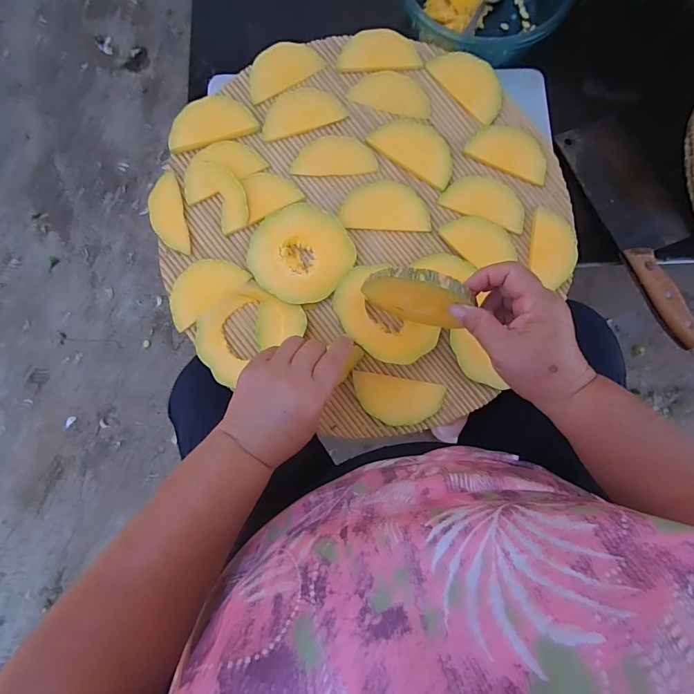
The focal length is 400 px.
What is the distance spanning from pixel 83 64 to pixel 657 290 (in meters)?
1.394

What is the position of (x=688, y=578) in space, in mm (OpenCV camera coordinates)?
(153, 104, 180)

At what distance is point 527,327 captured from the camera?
0.302 m

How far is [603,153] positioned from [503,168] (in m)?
0.185

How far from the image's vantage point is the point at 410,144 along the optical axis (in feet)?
1.472

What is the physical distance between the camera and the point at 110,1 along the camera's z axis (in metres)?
1.106

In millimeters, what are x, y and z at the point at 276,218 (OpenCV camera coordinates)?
(-77, -140, 435)

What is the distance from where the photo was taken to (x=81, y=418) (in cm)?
92.4

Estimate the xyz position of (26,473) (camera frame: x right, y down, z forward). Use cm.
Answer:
(-71.5, 28.2, 89.6)

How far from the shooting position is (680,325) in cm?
46.4

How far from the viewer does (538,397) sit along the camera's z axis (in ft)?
1.001

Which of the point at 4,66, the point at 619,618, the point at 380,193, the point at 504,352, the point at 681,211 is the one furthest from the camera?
the point at 4,66

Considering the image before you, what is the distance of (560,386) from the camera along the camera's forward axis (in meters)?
0.292

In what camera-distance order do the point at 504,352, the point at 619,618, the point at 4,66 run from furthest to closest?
the point at 4,66 → the point at 504,352 → the point at 619,618

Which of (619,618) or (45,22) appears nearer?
(619,618)

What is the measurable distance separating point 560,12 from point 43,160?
1.161 metres

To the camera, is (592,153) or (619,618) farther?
(592,153)

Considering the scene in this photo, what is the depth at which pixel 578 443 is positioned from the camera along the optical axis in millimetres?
302

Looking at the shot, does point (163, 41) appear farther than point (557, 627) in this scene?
Yes

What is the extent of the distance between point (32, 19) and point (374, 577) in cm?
159.3

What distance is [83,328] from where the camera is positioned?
0.953 m

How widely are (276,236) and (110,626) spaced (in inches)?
13.94

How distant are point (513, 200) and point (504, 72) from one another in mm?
233
